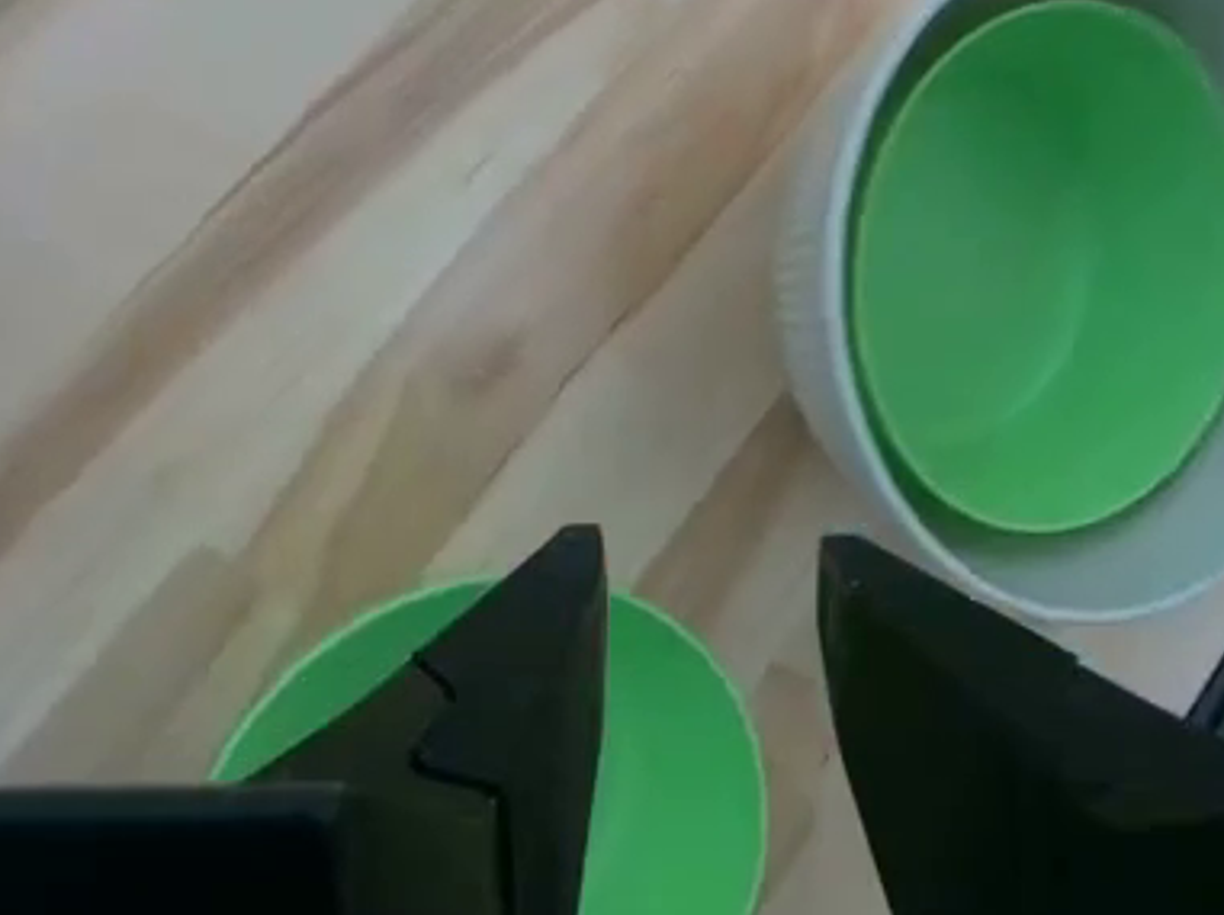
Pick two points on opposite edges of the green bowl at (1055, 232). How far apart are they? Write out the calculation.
Real size ~ 12.0 cm
Edges: (1053, 1), (1053, 531)
Size in pixels = 531 - 1 = 530 px
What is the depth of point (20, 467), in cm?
20.1
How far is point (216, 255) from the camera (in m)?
0.213
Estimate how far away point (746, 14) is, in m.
0.258
